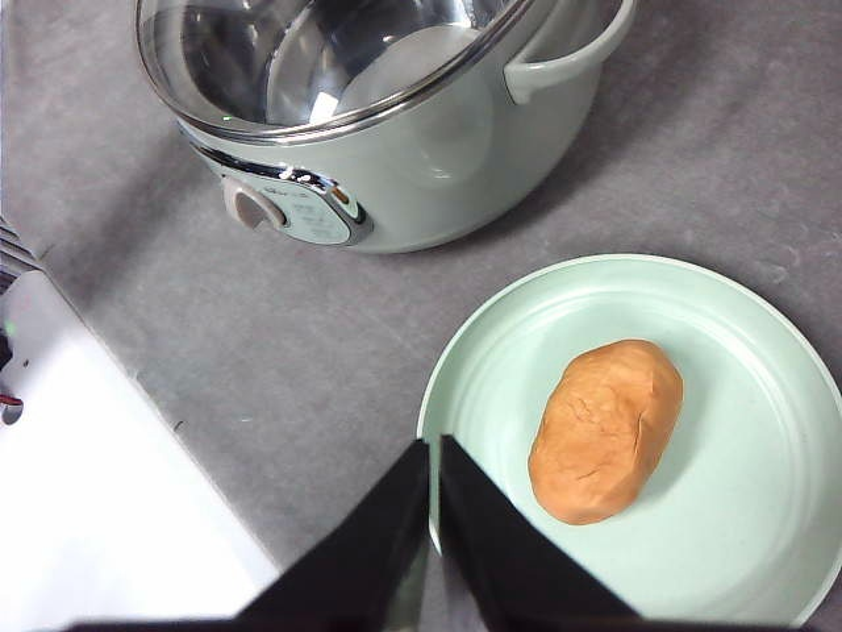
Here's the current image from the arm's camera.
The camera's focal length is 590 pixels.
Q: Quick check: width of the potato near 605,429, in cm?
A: The estimated width of the potato near 605,429 is 5.5 cm.
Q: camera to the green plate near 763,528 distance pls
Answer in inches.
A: The z-distance from the camera to the green plate near 763,528 is 10.7 in.
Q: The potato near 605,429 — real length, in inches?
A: In the real world, the longest dimension of the potato near 605,429 is about 3.6 in.
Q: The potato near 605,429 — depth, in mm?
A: In this image, the depth of the potato near 605,429 is roughly 261 mm.
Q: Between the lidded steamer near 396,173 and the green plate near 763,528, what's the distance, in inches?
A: Measured point to point, the lidded steamer near 396,173 and the green plate near 763,528 are 9.3 in apart.
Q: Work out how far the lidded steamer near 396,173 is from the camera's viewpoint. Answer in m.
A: The distance from the camera to the lidded steamer near 396,173 is 0.287 m.
